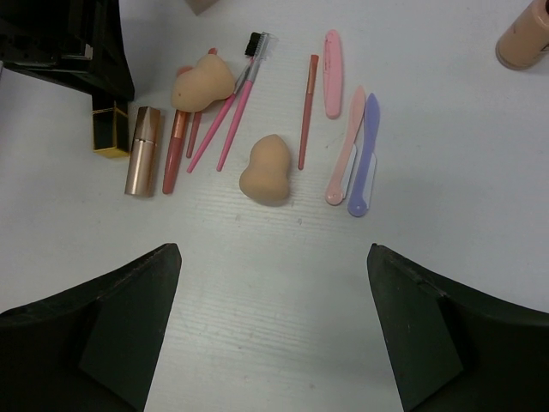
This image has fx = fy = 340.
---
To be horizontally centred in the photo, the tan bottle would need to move left.
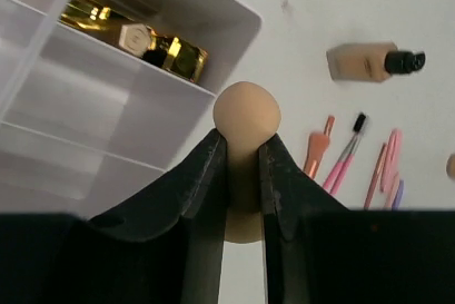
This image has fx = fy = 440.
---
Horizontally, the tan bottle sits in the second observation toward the right.
